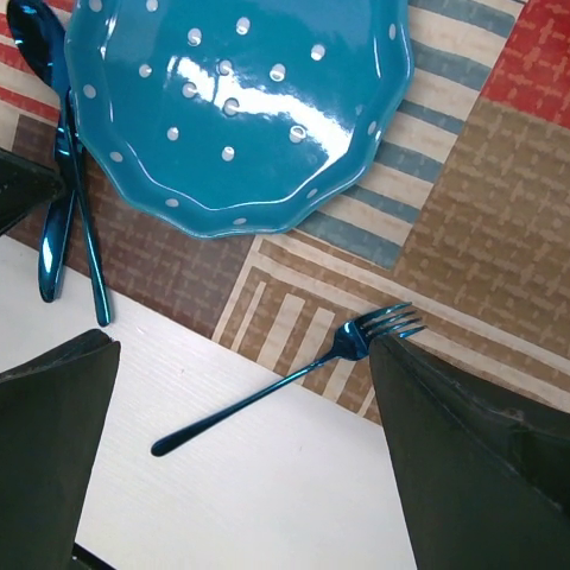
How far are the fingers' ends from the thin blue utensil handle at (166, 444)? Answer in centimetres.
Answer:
21.8
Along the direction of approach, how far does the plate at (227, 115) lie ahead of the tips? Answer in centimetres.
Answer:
16.7
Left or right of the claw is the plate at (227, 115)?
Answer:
left
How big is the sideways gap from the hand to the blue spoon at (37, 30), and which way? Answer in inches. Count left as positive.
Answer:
5.0
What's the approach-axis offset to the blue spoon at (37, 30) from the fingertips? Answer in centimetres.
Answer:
21.2
